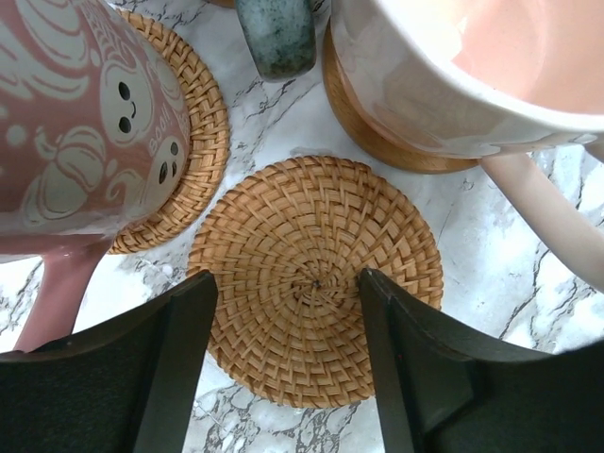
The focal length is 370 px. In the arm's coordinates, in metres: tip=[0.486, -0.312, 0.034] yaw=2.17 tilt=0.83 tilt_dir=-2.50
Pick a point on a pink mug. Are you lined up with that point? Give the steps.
Pink mug: pixel (95, 113)
Spot straight below the gripper: (288, 275)
Offset right in the picture ≈ -0.037 m
Offset up in the picture ≈ 0.048 m
Picture right, in the arm's axes = (cos(yaw), sin(yaw)) = (cos(2.17), sin(2.17)) = (-0.564, 0.826)
Picture up, in the arm's axes = (-sin(yaw), cos(yaw)) = (-0.826, -0.564)
Move = offset right × picture right + offset up × picture up = -0.037 × (-0.564, 0.826) + 0.048 × (-0.826, -0.564) = (-0.019, -0.058) m
New position = tip + move = (0.486, -0.312) + (-0.019, -0.058) = (0.467, -0.370) m
Distance to move = √((-0.019)² + (-0.058)²) = 0.061 m
Lined up (within 0.02 m)? 0.061 ≥ 0.02, so no
